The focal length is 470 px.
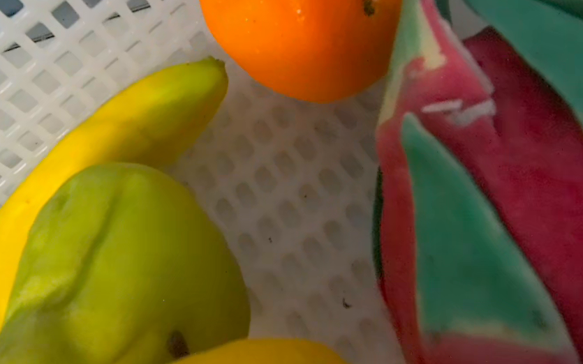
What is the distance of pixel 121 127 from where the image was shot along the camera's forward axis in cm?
14.5

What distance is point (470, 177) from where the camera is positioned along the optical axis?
88mm

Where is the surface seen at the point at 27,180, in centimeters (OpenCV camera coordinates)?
(-8.5, 0.0, 14.1)

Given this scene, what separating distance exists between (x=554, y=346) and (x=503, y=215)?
0.065ft

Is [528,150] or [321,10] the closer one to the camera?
[528,150]

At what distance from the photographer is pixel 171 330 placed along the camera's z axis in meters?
0.110

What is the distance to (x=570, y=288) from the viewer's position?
0.082 metres

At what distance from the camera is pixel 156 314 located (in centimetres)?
10.8

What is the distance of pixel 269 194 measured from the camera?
0.184m

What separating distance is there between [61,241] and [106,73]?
8.9cm

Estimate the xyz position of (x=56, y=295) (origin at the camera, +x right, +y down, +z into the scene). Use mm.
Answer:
(-54, 24, 103)

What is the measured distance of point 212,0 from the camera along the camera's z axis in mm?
132

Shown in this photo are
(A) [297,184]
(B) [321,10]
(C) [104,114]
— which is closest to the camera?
(B) [321,10]

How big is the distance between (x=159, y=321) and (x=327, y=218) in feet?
0.281

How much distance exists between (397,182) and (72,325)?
75 mm

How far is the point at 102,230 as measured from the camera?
4.23 inches

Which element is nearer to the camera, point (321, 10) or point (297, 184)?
point (321, 10)

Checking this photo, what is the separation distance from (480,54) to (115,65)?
13.5 cm

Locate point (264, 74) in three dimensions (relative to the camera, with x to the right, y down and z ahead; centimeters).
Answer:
(-0.9, -3.0, 14.1)

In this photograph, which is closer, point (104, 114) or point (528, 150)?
point (528, 150)

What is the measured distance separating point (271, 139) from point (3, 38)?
103 millimetres

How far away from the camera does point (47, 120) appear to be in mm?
176

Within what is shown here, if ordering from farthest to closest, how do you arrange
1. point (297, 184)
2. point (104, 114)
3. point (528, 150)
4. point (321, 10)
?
point (297, 184) > point (104, 114) > point (321, 10) > point (528, 150)
